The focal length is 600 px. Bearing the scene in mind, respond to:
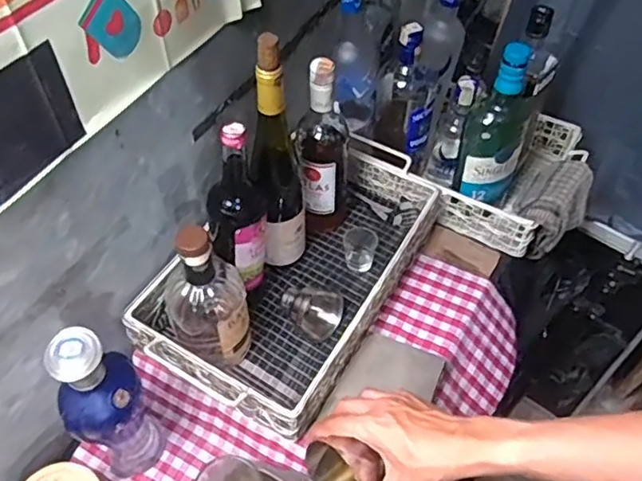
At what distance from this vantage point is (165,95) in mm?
650

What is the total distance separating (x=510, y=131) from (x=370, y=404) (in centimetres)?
43.4

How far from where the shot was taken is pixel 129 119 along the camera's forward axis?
619mm

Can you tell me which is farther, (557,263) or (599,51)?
(557,263)

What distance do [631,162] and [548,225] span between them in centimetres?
31.3

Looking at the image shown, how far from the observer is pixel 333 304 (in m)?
0.803

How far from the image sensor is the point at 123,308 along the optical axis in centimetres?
75.0

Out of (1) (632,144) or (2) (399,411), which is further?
(1) (632,144)

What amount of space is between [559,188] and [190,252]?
52.5cm

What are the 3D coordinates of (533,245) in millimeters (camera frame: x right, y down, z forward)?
(313, 8, 881)

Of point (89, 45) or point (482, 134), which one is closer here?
point (89, 45)

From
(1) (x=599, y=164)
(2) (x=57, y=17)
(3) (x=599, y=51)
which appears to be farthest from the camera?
(1) (x=599, y=164)

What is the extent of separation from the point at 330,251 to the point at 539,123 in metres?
0.409

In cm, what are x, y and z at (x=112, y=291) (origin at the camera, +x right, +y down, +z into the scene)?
(-24.8, 6.1, 71.3)

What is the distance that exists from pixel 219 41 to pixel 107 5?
0.603 feet

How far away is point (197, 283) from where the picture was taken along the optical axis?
662mm

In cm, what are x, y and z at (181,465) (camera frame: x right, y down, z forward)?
(-17.3, 27.9, 74.4)

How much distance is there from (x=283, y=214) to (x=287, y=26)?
256 mm

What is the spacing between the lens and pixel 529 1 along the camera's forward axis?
1.038 metres

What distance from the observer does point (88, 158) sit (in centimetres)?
59.3

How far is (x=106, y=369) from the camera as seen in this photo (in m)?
0.610

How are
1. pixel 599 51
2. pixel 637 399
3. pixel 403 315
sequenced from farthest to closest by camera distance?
pixel 637 399 → pixel 599 51 → pixel 403 315

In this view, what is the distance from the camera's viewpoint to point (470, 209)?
2.852 ft
